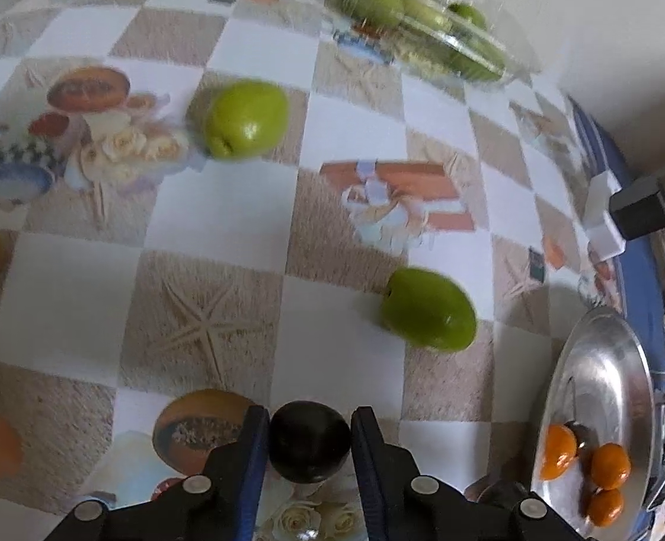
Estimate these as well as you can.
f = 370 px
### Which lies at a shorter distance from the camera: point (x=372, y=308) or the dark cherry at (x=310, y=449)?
Should be the dark cherry at (x=310, y=449).

